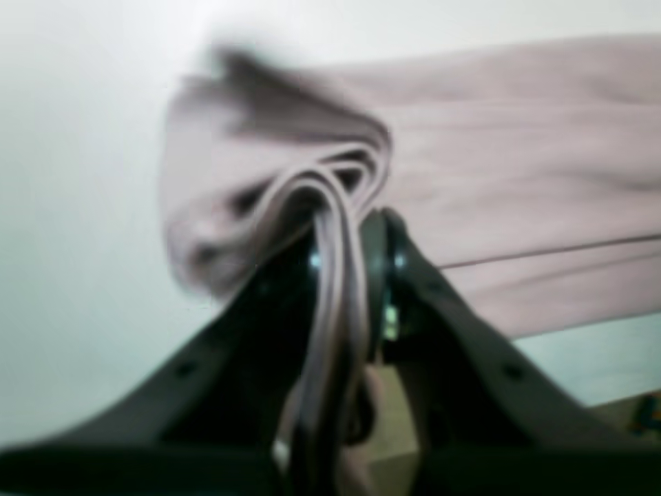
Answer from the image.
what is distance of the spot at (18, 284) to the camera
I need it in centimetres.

Around 18 cm

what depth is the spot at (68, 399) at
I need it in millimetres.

Around 195 mm

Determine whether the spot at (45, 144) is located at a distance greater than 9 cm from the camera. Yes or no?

Yes

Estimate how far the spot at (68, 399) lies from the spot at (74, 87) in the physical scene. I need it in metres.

Around 0.15 m

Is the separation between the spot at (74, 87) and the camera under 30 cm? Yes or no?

Yes

